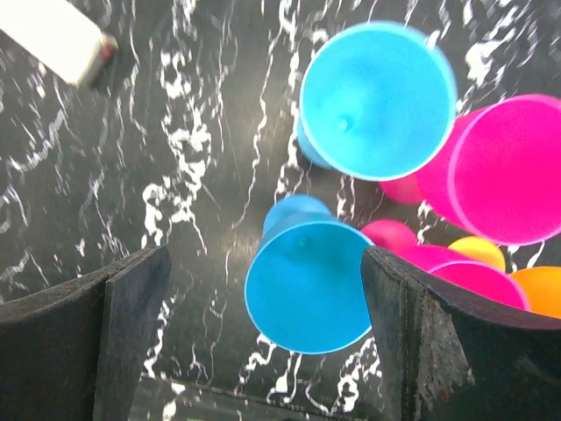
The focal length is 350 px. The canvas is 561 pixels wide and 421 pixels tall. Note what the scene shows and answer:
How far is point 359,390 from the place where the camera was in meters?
0.390

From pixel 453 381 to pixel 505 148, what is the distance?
0.221 meters

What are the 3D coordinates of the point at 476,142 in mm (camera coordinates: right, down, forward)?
(149, -55, 262)

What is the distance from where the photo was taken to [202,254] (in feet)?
1.202

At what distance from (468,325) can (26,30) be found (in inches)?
15.50

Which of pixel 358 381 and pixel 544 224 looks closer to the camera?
pixel 544 224

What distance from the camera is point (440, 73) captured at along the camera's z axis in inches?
7.30

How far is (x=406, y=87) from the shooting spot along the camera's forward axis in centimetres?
21.7

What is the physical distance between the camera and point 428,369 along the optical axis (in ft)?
0.287

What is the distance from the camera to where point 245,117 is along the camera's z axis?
0.346m

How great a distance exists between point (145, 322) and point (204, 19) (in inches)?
12.16

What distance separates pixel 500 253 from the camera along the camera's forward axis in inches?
14.30

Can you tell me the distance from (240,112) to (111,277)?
0.892 ft

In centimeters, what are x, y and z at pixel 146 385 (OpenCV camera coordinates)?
(-15.3, 19.6, 39.0)

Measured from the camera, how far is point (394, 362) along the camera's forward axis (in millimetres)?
112

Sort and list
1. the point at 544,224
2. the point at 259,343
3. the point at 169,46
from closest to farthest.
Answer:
the point at 544,224 < the point at 169,46 < the point at 259,343

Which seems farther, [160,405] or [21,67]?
[160,405]

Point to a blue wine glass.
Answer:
[307,285]
